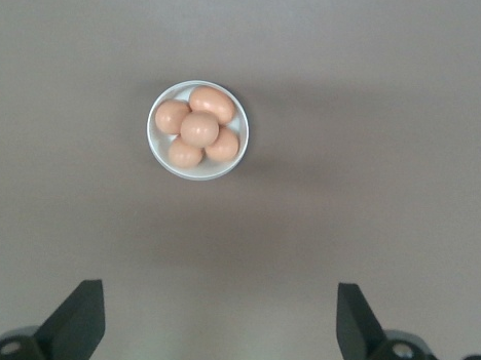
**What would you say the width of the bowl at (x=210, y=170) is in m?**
about 0.120 metres

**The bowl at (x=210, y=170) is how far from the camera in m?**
about 0.484 metres

